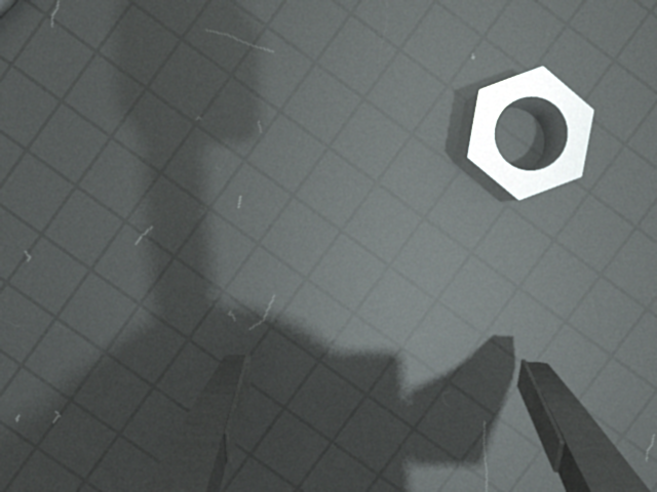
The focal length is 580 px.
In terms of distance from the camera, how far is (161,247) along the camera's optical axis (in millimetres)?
141

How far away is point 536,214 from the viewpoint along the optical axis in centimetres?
14.2

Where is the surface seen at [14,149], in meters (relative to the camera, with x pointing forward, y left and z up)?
(0.140, 0.075, 0.023)

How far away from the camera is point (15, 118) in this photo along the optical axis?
13.9cm

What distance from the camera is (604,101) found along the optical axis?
0.142m

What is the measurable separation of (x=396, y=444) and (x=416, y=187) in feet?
0.210

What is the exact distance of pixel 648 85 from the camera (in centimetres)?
14.2

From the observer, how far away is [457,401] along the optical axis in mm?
144

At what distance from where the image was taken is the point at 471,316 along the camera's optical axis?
143 mm

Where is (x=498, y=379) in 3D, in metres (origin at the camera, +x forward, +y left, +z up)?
(0.144, -0.042, -0.033)

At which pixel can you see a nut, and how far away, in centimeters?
(553, 120), 13.4 centimeters

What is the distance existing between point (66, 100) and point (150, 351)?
0.209 ft

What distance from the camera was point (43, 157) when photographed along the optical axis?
0.140 meters

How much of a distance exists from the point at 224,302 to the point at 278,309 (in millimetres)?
13

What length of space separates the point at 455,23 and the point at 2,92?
11.0cm
